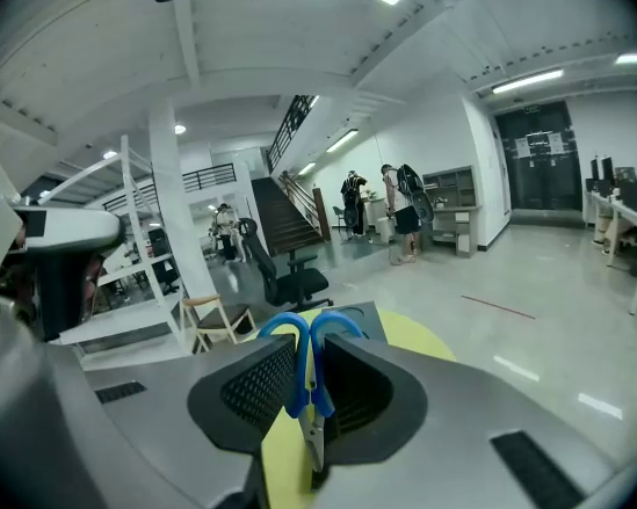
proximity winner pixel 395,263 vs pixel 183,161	Pixel 395,263.
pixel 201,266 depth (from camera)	149 cm.
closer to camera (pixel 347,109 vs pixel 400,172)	Pixel 400,172.
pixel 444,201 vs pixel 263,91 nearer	Pixel 263,91.
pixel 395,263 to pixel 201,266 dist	243 cm.
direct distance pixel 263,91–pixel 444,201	285 cm.
